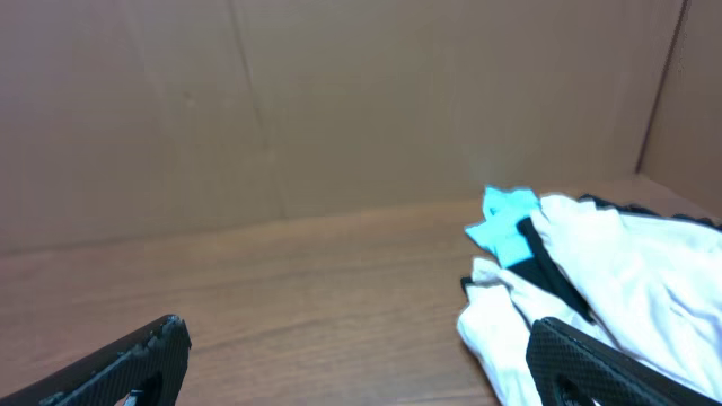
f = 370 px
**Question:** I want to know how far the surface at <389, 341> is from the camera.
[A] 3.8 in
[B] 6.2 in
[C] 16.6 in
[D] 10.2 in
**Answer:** C

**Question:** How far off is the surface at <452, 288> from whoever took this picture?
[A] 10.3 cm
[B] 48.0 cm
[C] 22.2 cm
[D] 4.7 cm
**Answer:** B

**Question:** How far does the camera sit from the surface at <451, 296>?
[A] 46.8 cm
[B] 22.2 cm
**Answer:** A

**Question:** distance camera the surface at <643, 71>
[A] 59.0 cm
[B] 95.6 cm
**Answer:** A

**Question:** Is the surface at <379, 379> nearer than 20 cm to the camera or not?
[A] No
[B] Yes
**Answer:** A

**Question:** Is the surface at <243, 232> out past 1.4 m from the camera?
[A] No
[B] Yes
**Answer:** A

